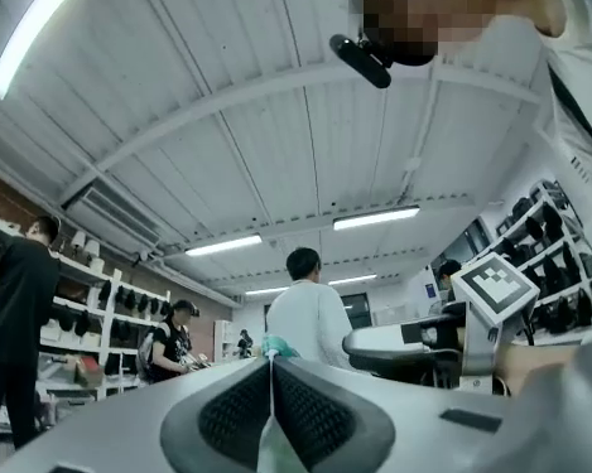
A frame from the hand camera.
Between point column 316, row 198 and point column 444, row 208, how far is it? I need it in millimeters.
2161 mm

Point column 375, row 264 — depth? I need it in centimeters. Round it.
468 cm

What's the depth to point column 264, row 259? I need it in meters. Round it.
4.20 m

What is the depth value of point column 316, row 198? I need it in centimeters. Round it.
272 cm

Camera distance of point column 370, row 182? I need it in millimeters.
2542 mm

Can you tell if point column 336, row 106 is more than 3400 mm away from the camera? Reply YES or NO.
NO

